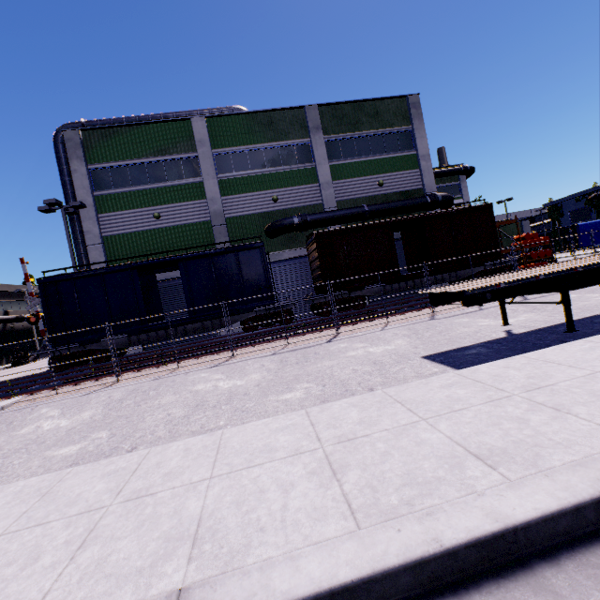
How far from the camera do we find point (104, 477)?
3.68 meters

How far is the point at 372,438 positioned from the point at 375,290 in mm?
14356

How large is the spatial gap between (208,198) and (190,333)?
994cm

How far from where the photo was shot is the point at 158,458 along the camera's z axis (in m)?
3.90

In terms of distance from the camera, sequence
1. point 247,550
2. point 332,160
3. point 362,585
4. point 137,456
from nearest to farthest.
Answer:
1. point 362,585
2. point 247,550
3. point 137,456
4. point 332,160

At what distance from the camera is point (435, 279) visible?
57.9 feet

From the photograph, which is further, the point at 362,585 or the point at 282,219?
the point at 282,219

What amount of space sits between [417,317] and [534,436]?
32.2 ft

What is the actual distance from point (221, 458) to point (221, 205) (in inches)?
767

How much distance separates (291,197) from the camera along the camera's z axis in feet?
70.6

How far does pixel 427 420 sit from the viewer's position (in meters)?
3.54

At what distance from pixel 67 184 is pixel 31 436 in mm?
18959

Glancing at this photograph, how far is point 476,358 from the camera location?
22.5ft

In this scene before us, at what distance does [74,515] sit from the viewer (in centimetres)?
302

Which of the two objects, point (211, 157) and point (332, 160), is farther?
point (332, 160)

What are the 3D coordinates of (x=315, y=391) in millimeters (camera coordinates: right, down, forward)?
(348, 2059, 6758)

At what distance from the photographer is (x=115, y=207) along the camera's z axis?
19.8 metres

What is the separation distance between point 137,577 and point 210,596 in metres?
0.67

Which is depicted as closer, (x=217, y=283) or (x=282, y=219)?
(x=217, y=283)

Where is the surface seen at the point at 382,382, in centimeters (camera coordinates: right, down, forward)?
(178, 178, 652)

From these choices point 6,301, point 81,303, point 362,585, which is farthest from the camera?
point 6,301

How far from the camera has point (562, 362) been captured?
4.48 metres

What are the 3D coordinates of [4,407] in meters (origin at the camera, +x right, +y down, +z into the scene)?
(-9.89, 3.59, 10.03)
